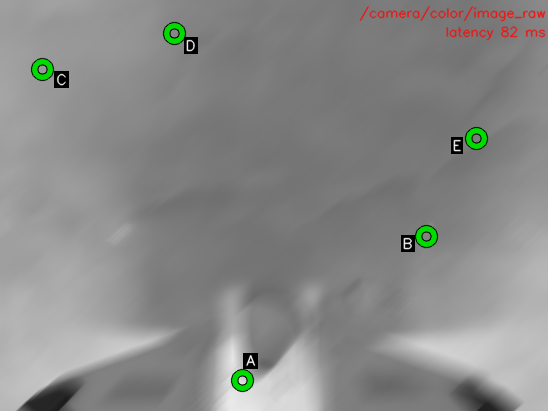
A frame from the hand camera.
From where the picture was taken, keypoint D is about 0.066 metres away.
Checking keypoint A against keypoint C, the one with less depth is keypoint C.
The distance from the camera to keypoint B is 0.083 metres.
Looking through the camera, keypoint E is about 0.074 metres away.
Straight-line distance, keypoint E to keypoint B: 0.023 metres.
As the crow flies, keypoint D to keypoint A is 0.089 metres.
